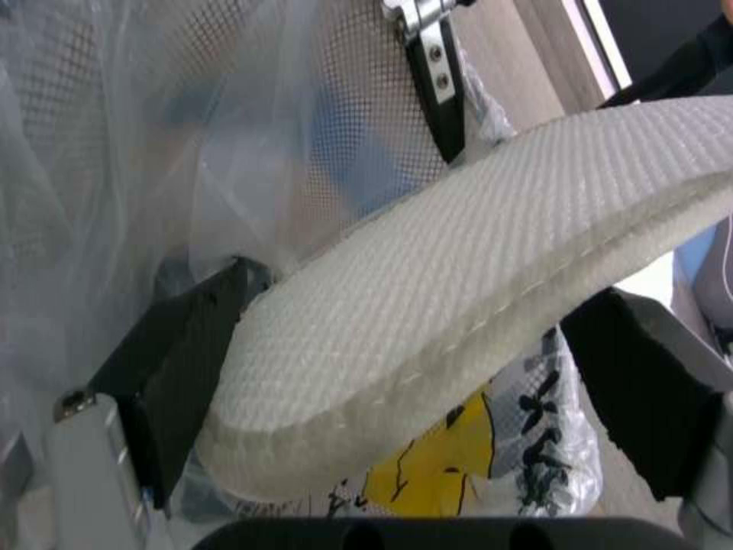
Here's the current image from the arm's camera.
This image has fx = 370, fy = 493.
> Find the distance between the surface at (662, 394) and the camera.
About 79 mm
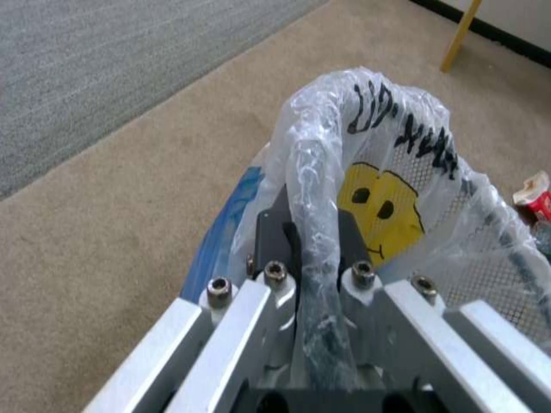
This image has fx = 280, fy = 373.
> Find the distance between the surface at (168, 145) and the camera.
About 570 mm
